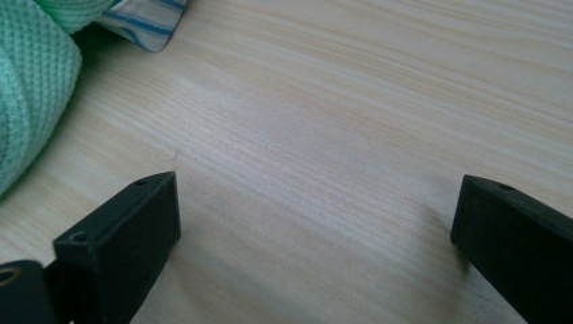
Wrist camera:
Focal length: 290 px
### How far does the point at (x=176, y=18) lie from the point of view of this shot?
A. 215 mm B. 144 mm
B

### Quick check: how far is the point at (x=391, y=135) from the point at (x=214, y=228)?
A. 42 mm B. 76 mm
B

### Say the depth of the point at (x=96, y=73).
A. 132 mm B. 80 mm
A

